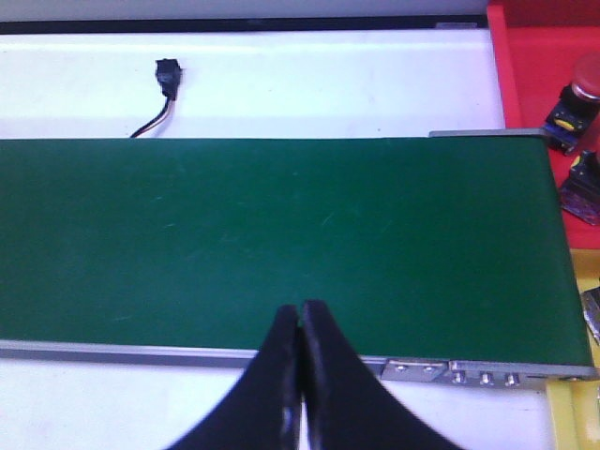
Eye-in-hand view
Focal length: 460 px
Between the spot at (33,127) and the spot at (346,380), the object deeper in the scene is the spot at (33,127).
Between the spot at (475,362) and the spot at (374,69), the object deeper in the scene is the spot at (374,69).
Between the spot at (61,75) and the spot at (153,327), the object deeper in the scene is the spot at (61,75).
Along the camera's viewing axis, the spot at (267,84) is 43.7 cm out.
The real-world distance between the spot at (374,69) and the spot at (33,127) is approximately 32.6 cm.
The distance separating the spot at (475,362) and the spot at (153,327) is roughly 18.3 cm.
